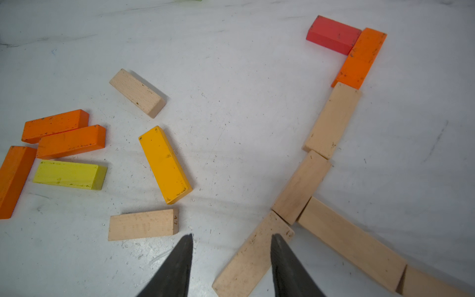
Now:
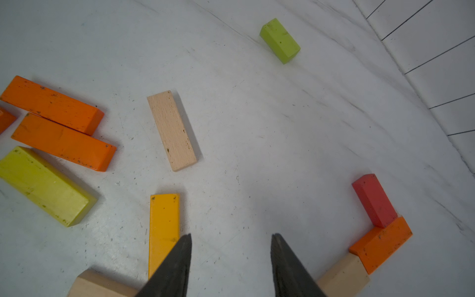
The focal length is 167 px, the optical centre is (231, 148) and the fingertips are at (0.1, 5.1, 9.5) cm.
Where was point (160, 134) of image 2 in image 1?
[128, 98]
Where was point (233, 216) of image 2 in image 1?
[213, 121]
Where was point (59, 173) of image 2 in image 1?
[74, 162]
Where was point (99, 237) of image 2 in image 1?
[119, 190]
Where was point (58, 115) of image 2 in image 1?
[58, 127]
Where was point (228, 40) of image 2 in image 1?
[151, 15]
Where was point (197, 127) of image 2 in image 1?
[155, 81]
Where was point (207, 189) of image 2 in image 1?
[183, 116]
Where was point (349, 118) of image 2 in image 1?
out of view
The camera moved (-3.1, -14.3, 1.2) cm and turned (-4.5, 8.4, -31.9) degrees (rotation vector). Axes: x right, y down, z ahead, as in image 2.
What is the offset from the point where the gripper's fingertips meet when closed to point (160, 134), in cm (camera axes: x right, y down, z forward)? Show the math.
In image 1: (128, 98)
Lens distortion: small
With the camera's turn undone = (128, 98) rotated by (4.5, -8.4, 31.9) degrees = (141, 17)
Parallax in y = 17 - 134 = -117 px
Pixels from centre = 17 - 148 = -131 px
Depth = (focal length * move down - pixels from centre * move ahead) / parallax = (167 * (-14.3) - (-131) * 1.2) / (-117) = (-2388.1 - (-157.2)) / (-117) = -2230.9 / (-117) = 19.1 cm
Right of the camera = (x - centre x) * depth / focal length = (160 - 231) * 19.1 / 167 = -8.1 cm
Down from the camera = (y - centre y) * depth / focal length = (134 - 148) * 19.1 / 167 = -1.6 cm
From the fingertips = (right, down, depth) - fingertips = (-8.1, -1.6, 19.1) - (0.1, 5.1, 9.5) = (-8.2, -6.7, 9.6) cm
Between the fingers? no
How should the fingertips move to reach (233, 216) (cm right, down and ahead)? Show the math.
In image 1: (213, 121)
Lens distortion: small
With the camera's turn undone = (213, 121) rotated by (4.5, -8.4, 31.9) degrees = (210, 95)
Parallax in y = 95 - 216 = -121 px
Pixels from centre = 95 - 148 = -53 px
Depth = (focal length * move down - pixels from centre * move ahead) / parallax = (167 * (-14.3) - (-53) * 1.2) / (-121) = (-2388.1 - (-63.6)) / (-121) = -2324.5 / (-121) = 19.2 cm
Right of the camera: about 0.3 cm
Down from the camera: about 7.4 cm
From the fingertips = (right, down, depth) - fingertips = (0.3, 7.4, 19.2) - (0.1, 5.1, 9.5) = (0.2, 2.3, 9.7) cm
Between the fingers? no
